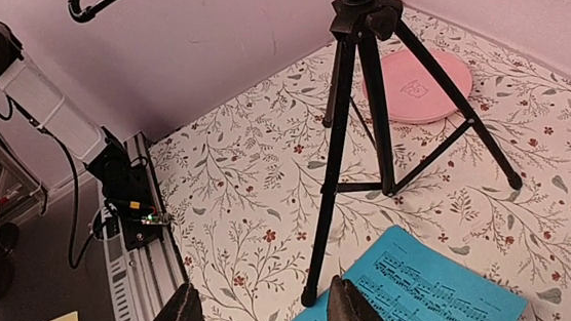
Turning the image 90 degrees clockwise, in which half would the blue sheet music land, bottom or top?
bottom
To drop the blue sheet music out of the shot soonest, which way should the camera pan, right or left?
left
